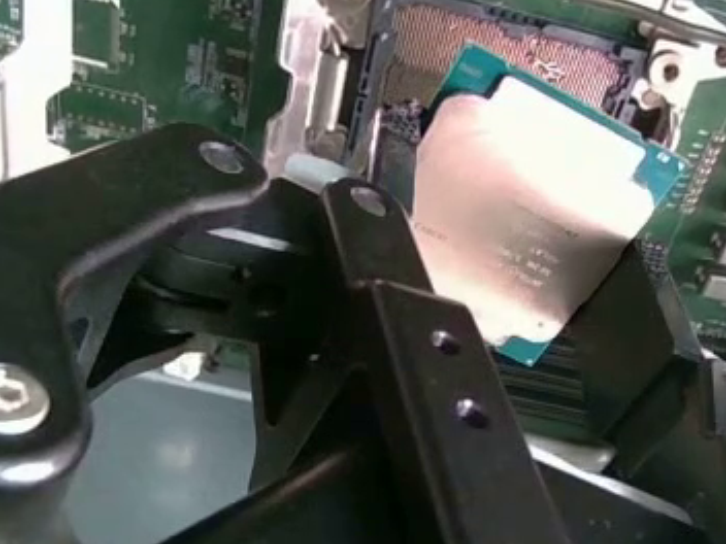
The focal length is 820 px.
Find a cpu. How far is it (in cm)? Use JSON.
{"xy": [533, 221], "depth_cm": 14.8}
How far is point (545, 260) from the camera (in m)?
0.153
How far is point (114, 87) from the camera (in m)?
0.188
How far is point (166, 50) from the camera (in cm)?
18.3
